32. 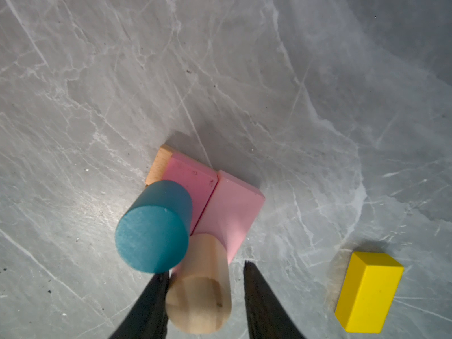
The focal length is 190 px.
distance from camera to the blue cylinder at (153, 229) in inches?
Roughly 2.9 in.

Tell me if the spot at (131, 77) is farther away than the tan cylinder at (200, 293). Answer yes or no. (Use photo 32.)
yes

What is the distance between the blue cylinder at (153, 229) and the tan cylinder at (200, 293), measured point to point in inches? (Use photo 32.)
About 1.3 in apart.

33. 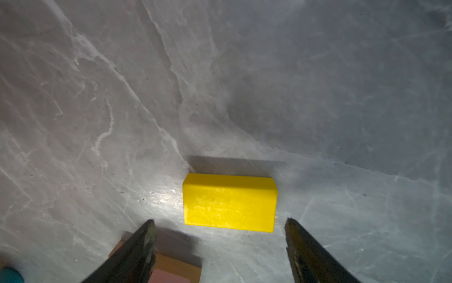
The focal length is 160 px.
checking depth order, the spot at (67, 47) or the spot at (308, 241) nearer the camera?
The spot at (308, 241) is nearer.

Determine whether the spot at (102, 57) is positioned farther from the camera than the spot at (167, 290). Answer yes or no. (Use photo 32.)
yes

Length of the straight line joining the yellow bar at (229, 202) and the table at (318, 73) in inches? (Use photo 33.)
My estimate is 3.6 in.

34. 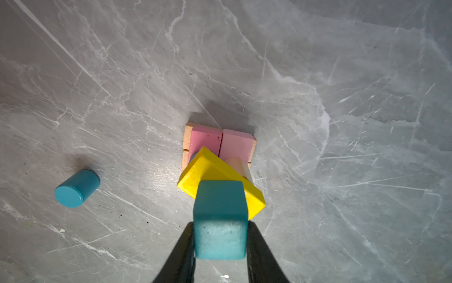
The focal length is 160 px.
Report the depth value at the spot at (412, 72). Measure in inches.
About 6.5 in from the camera.

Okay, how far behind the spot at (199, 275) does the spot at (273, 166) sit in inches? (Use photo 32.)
The gap is 2.3 in.

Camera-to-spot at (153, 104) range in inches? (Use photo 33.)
Maybe 4.2 in.

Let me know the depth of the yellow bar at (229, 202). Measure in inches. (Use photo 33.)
The camera is 4.0 in from the yellow bar at (229, 202).

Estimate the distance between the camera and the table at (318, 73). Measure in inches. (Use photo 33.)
Approximately 3.7 in.

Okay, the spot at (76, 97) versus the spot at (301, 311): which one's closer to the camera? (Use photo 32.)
That's the spot at (76, 97).

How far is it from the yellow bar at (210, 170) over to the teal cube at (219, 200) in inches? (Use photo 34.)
0.9 in

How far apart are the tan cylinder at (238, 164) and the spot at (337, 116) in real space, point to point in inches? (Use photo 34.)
Somewhere around 4.8 in.

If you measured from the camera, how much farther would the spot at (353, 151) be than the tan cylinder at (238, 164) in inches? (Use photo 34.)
1.7 in farther.

